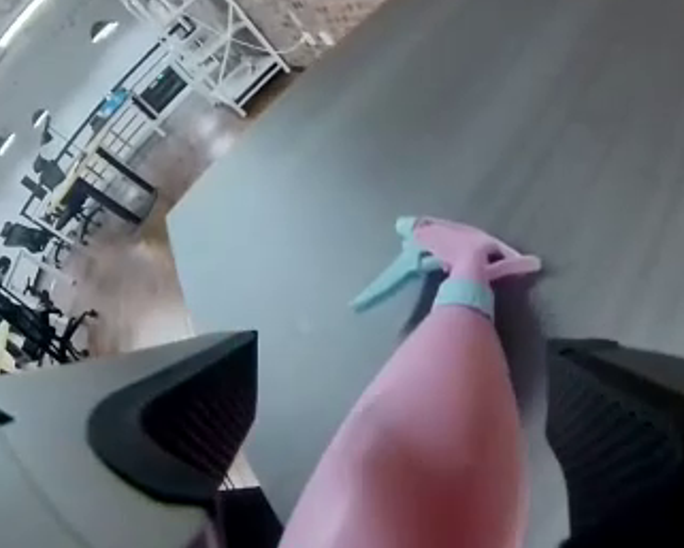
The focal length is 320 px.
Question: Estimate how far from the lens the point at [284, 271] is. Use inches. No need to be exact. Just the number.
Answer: 11

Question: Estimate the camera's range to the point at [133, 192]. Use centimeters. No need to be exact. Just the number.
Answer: 340

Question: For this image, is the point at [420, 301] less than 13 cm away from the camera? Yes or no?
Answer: no

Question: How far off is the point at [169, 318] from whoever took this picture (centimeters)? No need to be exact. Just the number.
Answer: 188

